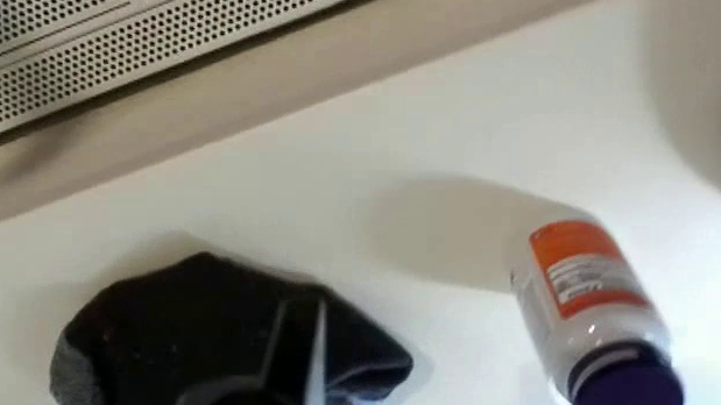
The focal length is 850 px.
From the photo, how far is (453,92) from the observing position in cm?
34.9

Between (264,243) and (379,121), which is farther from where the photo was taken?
(264,243)

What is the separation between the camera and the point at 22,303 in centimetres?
38.8

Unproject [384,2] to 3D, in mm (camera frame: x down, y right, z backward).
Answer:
(-115, 15, -497)

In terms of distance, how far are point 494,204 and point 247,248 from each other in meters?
0.110

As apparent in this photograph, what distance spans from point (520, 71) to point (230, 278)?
0.150m

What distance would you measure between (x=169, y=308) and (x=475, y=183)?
14.2 centimetres

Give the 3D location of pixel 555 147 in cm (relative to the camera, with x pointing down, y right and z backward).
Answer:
(-2.4, 8.3, -36.2)

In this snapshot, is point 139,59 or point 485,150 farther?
point 139,59

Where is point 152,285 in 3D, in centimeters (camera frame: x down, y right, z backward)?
(3.6, -9.0, -37.4)

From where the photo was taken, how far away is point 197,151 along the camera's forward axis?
1.170 feet

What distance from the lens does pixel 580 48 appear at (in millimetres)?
342

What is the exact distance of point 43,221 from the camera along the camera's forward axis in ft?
1.208

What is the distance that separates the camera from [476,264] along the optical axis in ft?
1.275

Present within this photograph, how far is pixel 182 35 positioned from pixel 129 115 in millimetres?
66

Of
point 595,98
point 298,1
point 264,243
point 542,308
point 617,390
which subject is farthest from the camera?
point 298,1

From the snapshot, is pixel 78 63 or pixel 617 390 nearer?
pixel 617 390

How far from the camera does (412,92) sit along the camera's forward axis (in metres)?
0.348

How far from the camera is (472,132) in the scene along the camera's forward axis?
0.357 m

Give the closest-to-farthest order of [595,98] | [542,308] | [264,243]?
[542,308], [595,98], [264,243]

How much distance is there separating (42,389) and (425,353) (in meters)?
0.183

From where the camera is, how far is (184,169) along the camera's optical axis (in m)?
0.359

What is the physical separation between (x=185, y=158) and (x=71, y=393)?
0.417ft
